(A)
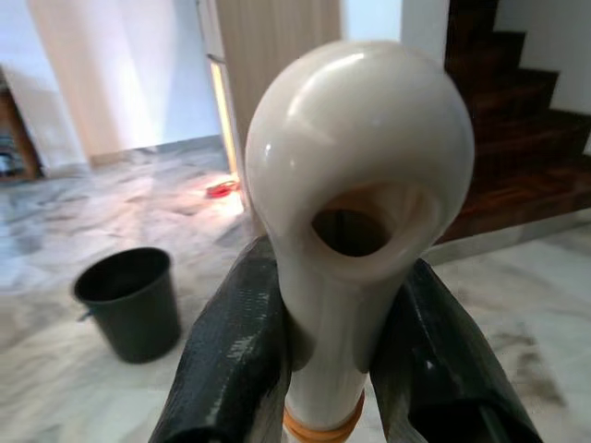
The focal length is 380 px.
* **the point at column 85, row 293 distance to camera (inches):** 40.2
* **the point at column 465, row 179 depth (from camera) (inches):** 2.8
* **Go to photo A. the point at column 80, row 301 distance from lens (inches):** 37.4
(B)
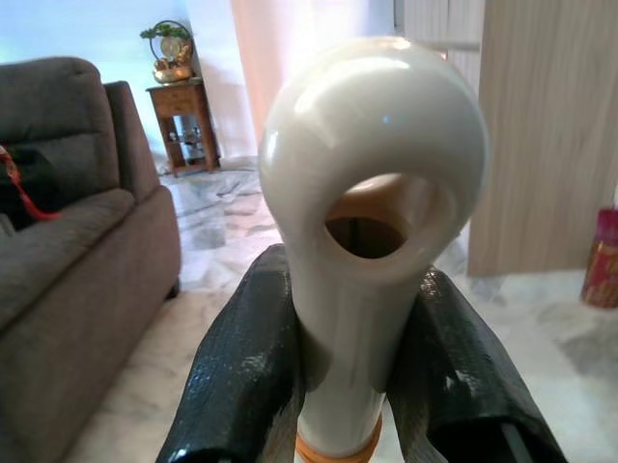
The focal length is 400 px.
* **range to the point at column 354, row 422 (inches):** 3.5
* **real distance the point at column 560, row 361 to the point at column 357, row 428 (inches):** 46.9
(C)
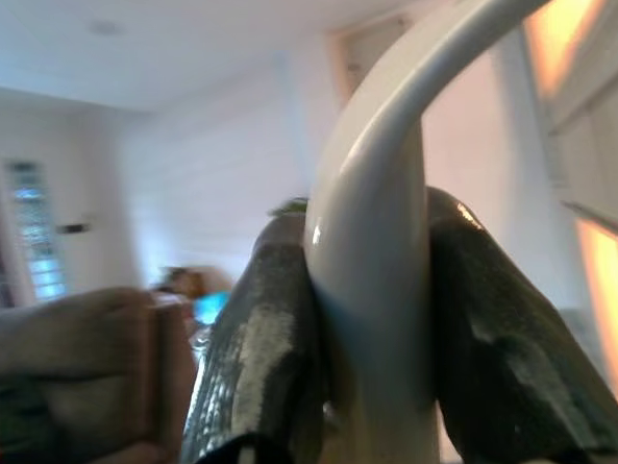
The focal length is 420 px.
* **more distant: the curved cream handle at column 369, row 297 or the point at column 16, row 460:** point at column 16, row 460
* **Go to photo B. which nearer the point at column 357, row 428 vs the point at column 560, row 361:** point at column 357, row 428
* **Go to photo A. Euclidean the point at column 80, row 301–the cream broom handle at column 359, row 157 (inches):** 42.2
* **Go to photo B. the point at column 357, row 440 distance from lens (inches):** 3.8
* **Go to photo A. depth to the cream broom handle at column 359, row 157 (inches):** 2.5
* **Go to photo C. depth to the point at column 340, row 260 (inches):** 2.5
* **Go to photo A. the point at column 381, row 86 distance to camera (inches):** 2.5
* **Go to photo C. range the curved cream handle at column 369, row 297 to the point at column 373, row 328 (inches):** 0.2
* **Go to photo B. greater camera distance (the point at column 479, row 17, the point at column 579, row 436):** point at column 479, row 17
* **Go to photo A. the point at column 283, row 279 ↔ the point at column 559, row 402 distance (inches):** 43.2
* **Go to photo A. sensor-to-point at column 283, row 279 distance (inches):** 2.5
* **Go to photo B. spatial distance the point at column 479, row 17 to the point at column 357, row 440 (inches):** 50.5
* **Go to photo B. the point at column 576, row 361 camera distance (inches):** 41.0
